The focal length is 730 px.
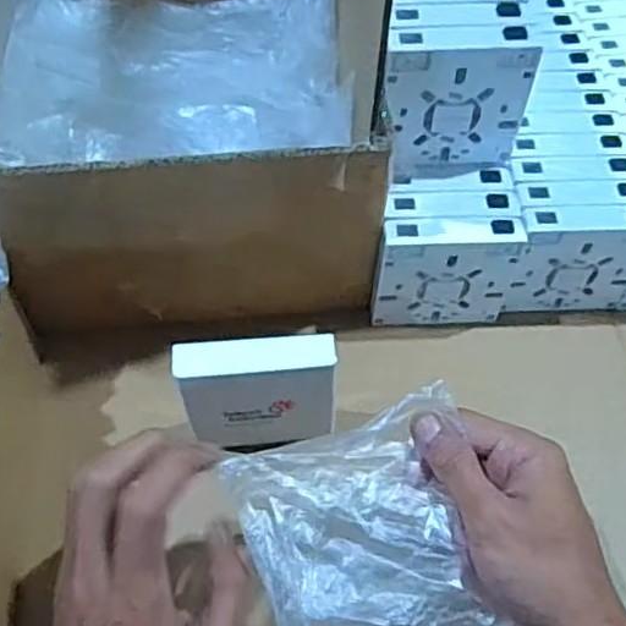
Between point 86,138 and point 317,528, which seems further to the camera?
point 86,138

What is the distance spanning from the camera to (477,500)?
0.332 metres

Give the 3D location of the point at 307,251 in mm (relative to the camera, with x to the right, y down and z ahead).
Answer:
(-4, -40, 473)

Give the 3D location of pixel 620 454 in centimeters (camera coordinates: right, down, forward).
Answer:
(19.3, 8.9, 45.9)

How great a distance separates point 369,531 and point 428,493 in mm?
35

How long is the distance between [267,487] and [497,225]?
0.213 m

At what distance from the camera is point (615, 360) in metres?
0.488

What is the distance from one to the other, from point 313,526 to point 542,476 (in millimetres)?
108

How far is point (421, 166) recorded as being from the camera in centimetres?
46.5

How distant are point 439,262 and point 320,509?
18.0 cm

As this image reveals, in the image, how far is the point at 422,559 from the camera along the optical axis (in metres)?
0.335

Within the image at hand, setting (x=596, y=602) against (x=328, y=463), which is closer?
(x=596, y=602)

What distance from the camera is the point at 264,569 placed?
33.1 centimetres

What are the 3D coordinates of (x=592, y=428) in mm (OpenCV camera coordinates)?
(179, 74, 470)

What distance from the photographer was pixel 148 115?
48.8 cm

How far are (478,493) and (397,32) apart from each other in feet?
0.824

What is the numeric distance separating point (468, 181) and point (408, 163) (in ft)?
0.132

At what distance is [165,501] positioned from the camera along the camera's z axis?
11.70 inches

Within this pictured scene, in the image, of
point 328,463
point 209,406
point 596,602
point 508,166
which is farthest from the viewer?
point 508,166

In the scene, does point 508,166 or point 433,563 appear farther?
point 508,166

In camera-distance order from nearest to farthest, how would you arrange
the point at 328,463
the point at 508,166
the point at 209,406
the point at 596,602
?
the point at 596,602 < the point at 328,463 < the point at 209,406 < the point at 508,166

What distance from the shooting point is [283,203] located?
45.1cm

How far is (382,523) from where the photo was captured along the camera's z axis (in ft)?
1.125
